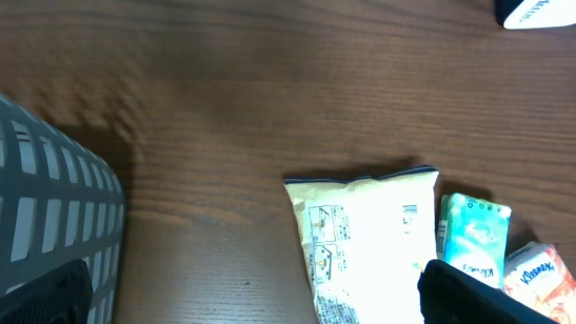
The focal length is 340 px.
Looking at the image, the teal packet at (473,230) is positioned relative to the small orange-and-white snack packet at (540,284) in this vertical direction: up.
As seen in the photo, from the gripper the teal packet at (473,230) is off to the right.
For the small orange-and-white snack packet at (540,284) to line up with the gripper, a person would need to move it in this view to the left.
